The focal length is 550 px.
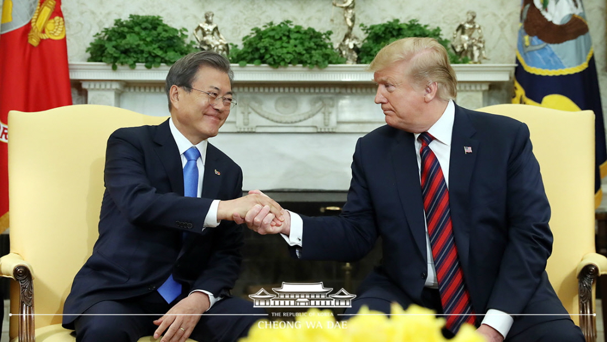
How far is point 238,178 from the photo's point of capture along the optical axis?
6.74 ft

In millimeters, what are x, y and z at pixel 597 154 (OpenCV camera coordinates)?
(1935, -105, 3631)

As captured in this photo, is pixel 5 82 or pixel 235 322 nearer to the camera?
pixel 235 322

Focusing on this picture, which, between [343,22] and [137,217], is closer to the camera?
[137,217]

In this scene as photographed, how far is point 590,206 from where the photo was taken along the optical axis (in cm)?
209

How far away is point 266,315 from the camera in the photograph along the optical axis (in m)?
1.28

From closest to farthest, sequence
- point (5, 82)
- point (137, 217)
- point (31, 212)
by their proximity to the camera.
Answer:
1. point (137, 217)
2. point (31, 212)
3. point (5, 82)

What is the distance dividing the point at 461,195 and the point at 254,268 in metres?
2.28

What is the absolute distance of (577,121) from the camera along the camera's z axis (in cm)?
215

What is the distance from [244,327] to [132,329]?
0.34 metres

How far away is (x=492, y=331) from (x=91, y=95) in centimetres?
322

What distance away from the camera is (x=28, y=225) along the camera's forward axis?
201cm

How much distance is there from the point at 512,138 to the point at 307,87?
2.24 m

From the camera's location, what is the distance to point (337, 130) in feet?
12.9

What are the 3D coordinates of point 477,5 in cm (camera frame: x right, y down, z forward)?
(128, -122, 406)

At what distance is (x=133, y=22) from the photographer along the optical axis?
3699 mm

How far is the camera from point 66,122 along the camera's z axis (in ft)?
7.13

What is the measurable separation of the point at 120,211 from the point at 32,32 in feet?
7.48

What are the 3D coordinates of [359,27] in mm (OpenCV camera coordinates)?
(409, -1048, 4027)

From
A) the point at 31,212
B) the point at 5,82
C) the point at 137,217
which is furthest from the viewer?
the point at 5,82

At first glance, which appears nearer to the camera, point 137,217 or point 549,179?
point 137,217

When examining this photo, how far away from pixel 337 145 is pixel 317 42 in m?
0.74

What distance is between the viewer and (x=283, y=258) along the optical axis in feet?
12.2
